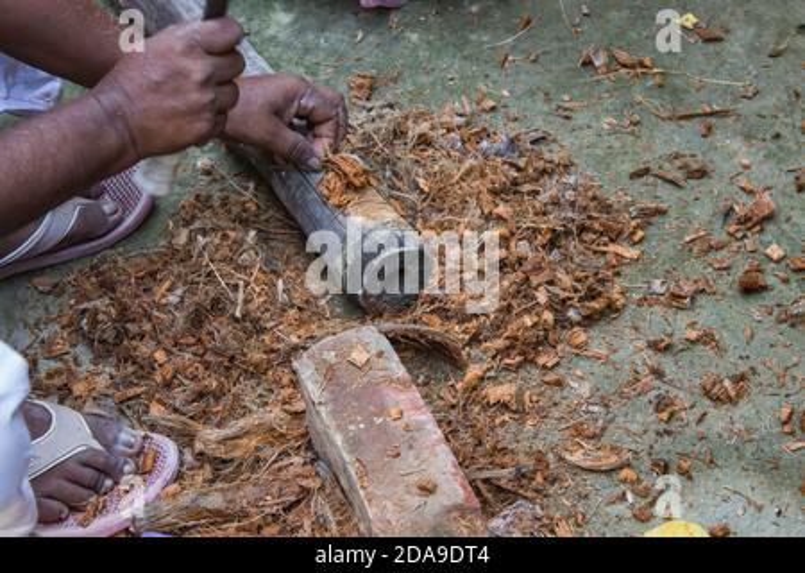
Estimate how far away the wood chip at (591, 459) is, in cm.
259.8
